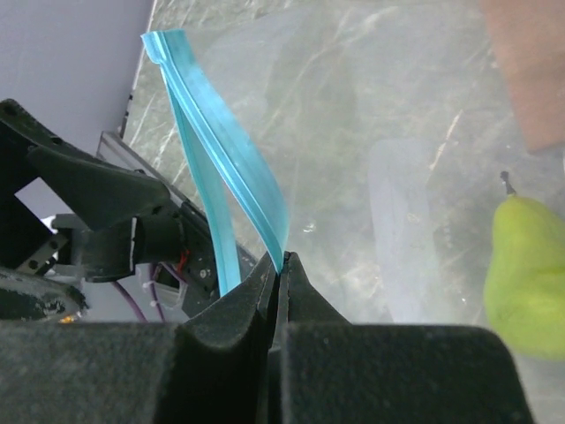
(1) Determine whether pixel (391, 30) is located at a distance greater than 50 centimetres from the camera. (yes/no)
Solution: No
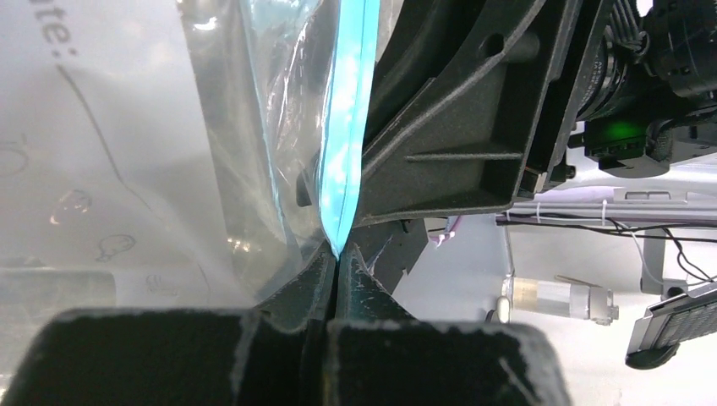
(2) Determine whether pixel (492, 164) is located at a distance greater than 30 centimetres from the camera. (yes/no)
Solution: No
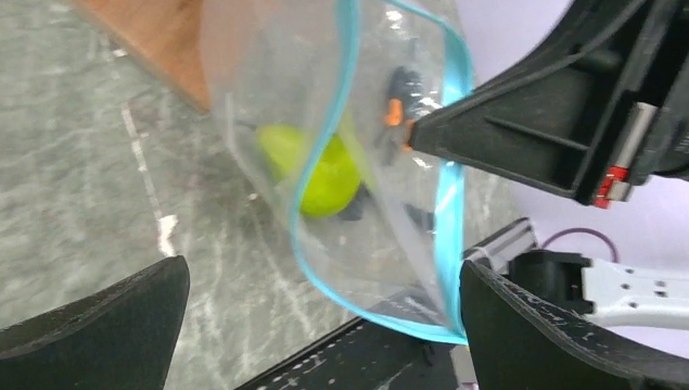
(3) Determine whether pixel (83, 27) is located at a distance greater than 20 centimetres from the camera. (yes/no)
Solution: Yes
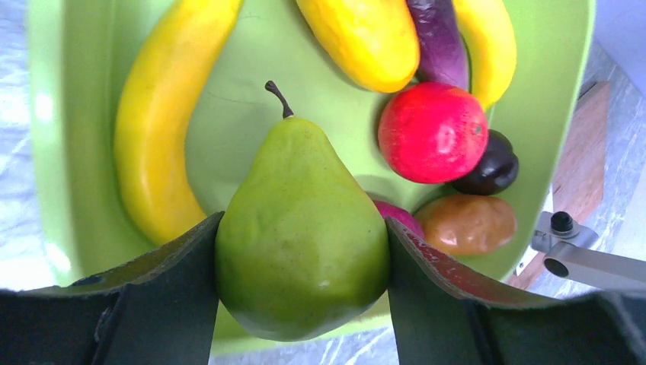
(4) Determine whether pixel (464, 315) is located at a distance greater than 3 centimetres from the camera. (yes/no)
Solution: Yes
